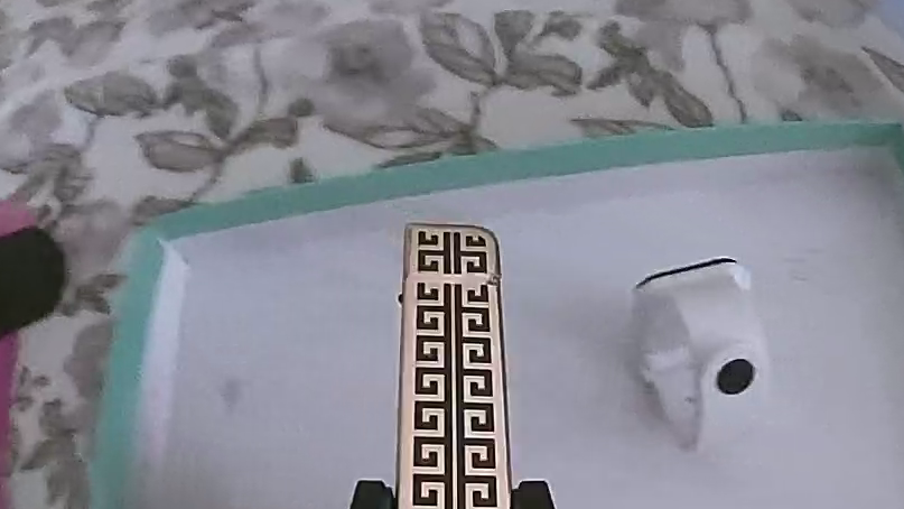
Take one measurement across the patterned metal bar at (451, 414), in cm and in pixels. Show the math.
Real size ≈ 1.9 cm
Opposite edges: (400, 414), (506, 414)
Size in pixels = 506 - 400 = 106 px
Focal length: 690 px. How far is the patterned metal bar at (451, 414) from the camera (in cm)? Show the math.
Depth = focal length * real size / size in pixels = 690 * 1.9 / 106 = 12.4 cm
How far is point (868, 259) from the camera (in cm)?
21.3
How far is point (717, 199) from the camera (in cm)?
23.5
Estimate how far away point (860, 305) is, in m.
0.206
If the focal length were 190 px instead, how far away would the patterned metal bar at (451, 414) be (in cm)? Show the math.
Depth = focal length * real size / size in pixels = 190 * 1.9 / 106 = 3.4 cm
